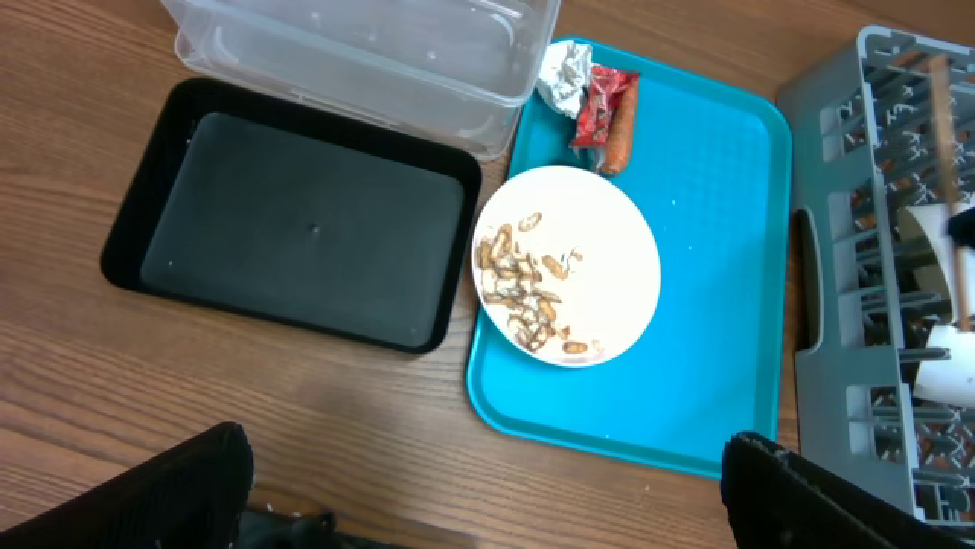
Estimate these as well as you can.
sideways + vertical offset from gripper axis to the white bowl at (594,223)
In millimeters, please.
101 millimeters to the right, 92 millimeters down

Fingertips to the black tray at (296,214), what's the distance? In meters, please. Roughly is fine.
0.40 meters

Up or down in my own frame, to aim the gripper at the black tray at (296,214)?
down

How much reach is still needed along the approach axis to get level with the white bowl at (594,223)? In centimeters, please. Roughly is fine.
38 centimeters

